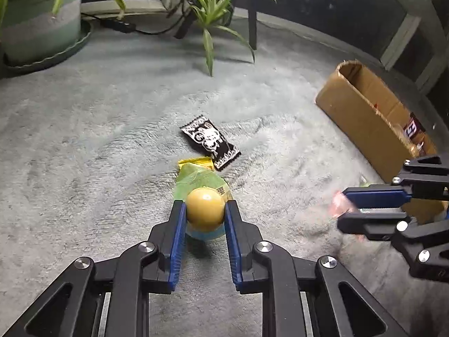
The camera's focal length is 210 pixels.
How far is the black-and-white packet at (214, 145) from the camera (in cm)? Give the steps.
True size ≈ 4.9 cm
Opposite edges: (191, 121), (230, 162)
Size in the image = √((230 - 191)² + (162 - 121)²) = 57 px
Distance from the camera = focal length × true size / size in the image = 210 × 4.9 / 57 = 18.1 cm
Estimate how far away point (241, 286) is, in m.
0.067
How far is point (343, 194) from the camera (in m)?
0.136
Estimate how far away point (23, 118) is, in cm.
15.6
